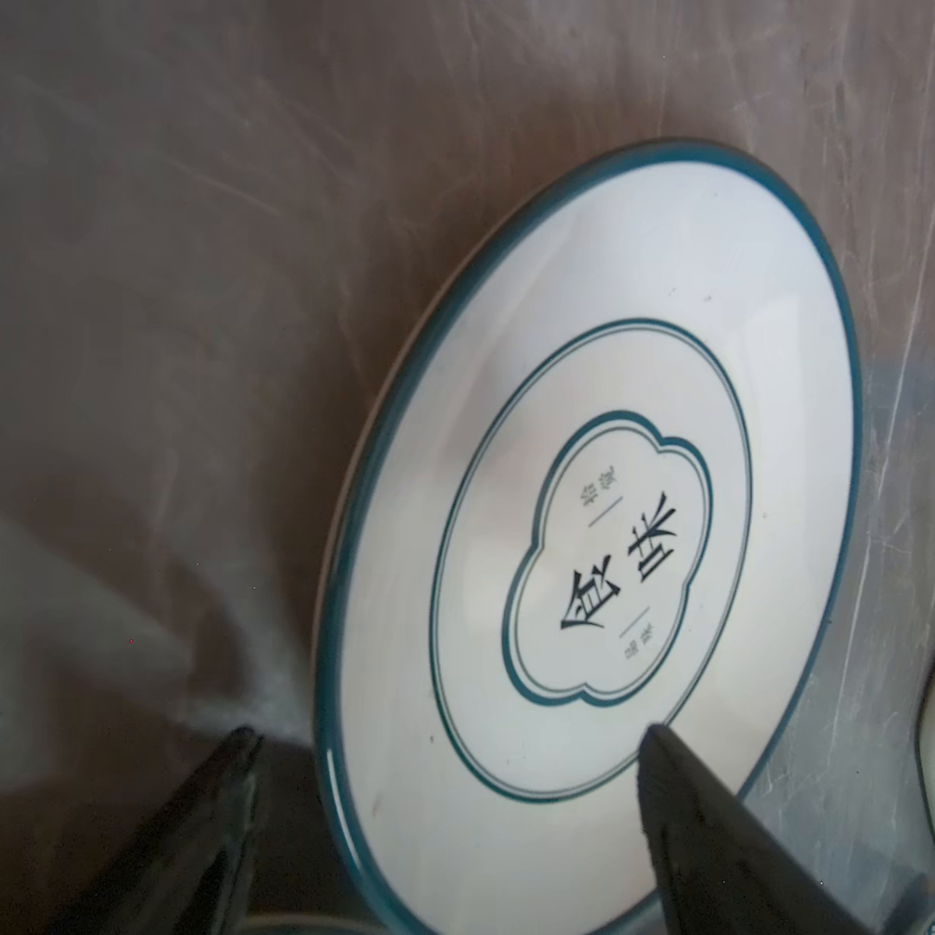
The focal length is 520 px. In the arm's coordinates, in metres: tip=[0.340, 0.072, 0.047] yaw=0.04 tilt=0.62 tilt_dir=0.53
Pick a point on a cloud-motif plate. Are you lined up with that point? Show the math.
Cloud-motif plate: at (615, 486)
Going straight down, the gripper lands at: (398, 701)
Gap right in the picture ≈ 0.073 m
Gap up in the picture ≈ 0.032 m
Picture right, in the arm's axes = (cos(yaw), sin(yaw)) = (cos(0.04), sin(0.04)) = (0.999, 0.040)
Picture up, in the arm's axes = (-sin(yaw), cos(yaw)) = (-0.040, 0.999)
Move = gap right × picture right + gap up × picture up = 0.073 × (0.999, 0.040) + 0.032 × (-0.040, 0.999) = (0.072, 0.035) m
Target = tip + move = (0.340, 0.072) + (0.072, 0.035) = (0.412, 0.107) m
Distance to move = √(0.072² + 0.035²) = 0.080 m
Lined up (within 0.02 m)? 0.080 ≥ 0.02, so no
